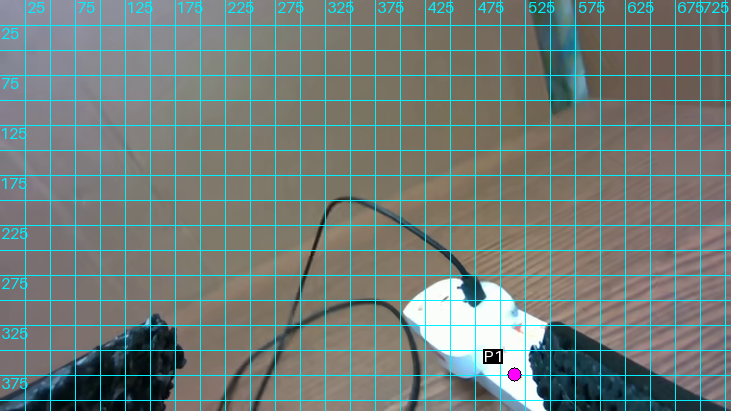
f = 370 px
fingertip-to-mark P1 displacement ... 10.1 centimeters to the right; 13.5 centimeters down; 10.6 centimeters forward.
